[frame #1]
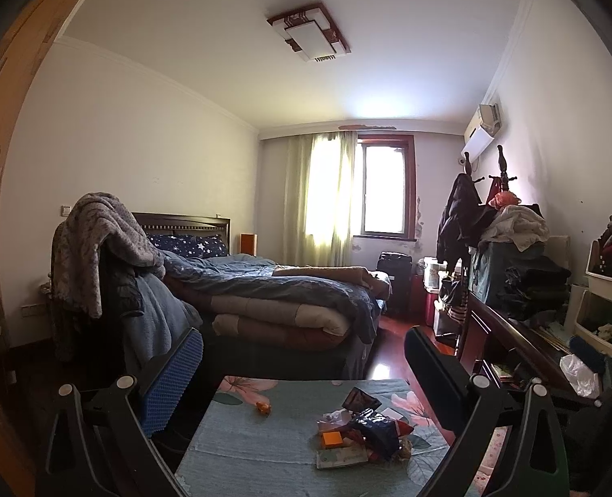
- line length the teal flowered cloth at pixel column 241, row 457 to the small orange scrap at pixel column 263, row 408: 16.1 cm.
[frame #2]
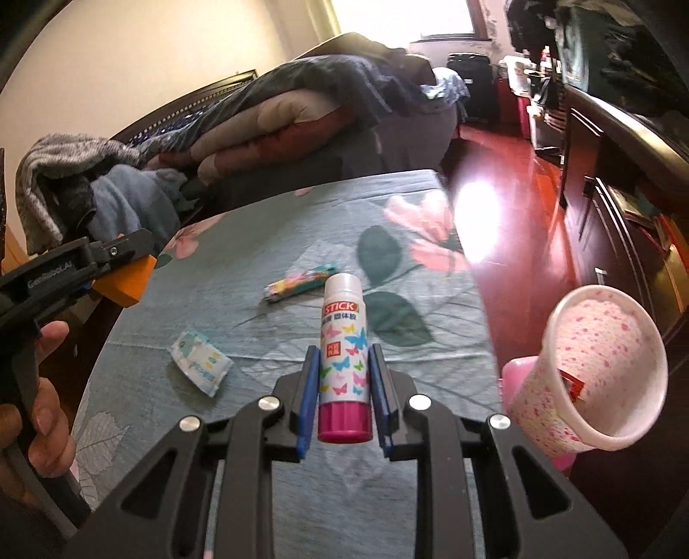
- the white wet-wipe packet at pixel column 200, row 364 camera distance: 21.6 cm.
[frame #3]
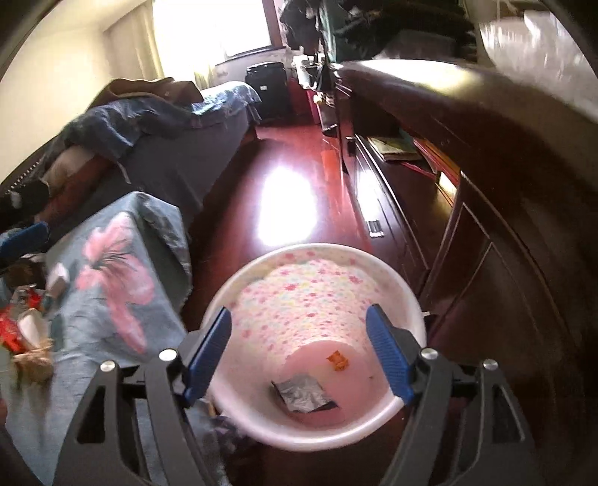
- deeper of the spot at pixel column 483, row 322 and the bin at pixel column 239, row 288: The bin at pixel column 239, row 288.
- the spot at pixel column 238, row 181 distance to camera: 141.5 cm.
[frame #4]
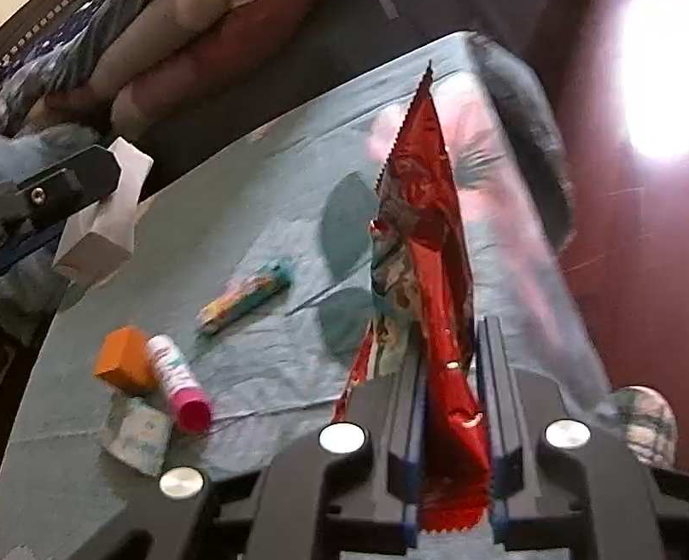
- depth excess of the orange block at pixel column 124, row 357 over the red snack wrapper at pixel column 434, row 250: 23.2 cm.
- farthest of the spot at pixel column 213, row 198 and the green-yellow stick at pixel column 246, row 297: The spot at pixel column 213, row 198.
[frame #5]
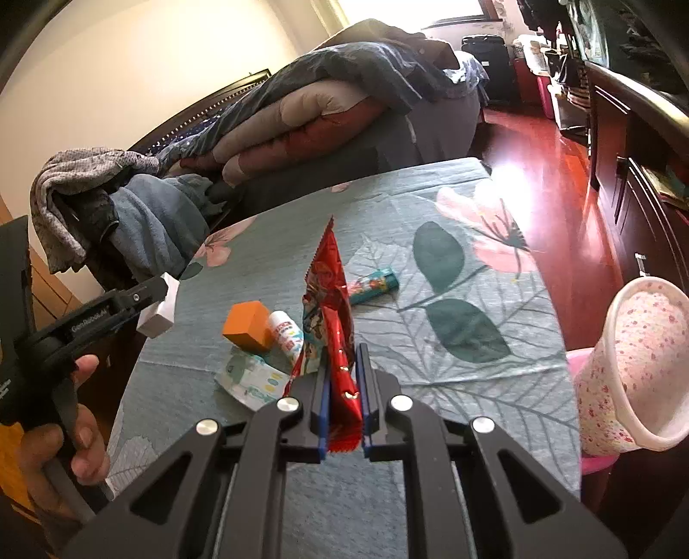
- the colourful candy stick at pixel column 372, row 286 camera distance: 22.9 cm.
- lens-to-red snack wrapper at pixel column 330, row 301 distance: 11.0 cm.
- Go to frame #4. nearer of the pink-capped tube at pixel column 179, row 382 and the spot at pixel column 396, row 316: The spot at pixel column 396, row 316.
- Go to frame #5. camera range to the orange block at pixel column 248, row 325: 22.1 cm.
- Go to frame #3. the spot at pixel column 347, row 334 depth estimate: 39.7 cm.
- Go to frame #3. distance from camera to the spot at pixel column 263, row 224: 105.8 cm.
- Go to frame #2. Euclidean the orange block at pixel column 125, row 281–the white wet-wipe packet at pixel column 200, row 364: 11.5 cm.
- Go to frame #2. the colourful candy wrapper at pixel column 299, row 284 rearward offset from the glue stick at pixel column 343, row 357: 15.4 cm.
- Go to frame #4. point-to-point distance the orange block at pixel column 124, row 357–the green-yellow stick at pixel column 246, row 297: 10.2 cm.
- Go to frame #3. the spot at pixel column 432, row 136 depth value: 21.0 cm.
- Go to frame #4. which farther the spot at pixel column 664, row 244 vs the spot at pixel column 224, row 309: The spot at pixel column 664, row 244.
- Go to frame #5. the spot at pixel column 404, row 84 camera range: 40.5 cm.
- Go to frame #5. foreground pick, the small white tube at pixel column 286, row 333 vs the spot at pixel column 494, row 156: The small white tube at pixel column 286, row 333.
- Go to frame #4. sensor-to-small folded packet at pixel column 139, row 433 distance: 31.4 cm.
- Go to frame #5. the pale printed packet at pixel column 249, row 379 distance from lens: 20.6 cm.
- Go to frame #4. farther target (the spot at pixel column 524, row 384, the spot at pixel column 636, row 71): The spot at pixel column 636, row 71.
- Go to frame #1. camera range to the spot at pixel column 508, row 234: 95.2 cm.
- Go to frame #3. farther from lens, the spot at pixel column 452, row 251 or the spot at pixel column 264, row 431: The spot at pixel column 452, row 251.
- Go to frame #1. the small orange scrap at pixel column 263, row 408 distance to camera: 49.2 cm.
